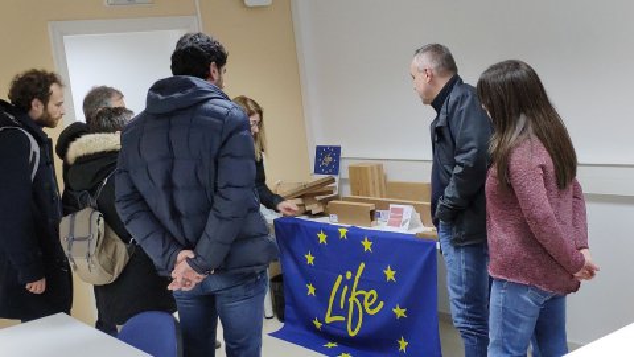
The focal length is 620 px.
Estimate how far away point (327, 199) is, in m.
3.684
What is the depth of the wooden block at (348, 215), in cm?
329.7
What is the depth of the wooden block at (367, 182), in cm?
378.7
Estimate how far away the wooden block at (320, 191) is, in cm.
368.3
